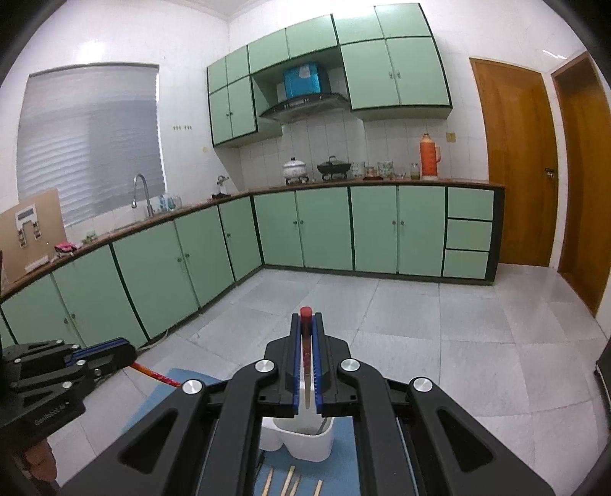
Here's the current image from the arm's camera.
Operator: Is the holder located at (306,445) or is the spot at pixel (396,208) the farther one from the camera?
Robot: When the holder located at (306,445) and the spot at pixel (396,208) are compared by camera distance, the farther is the spot at pixel (396,208).
Operator: From this vantage point, how far off is the spot at pixel (211,171)?
Robot: In this image, the depth of the spot at pixel (211,171) is roughly 227 cm.
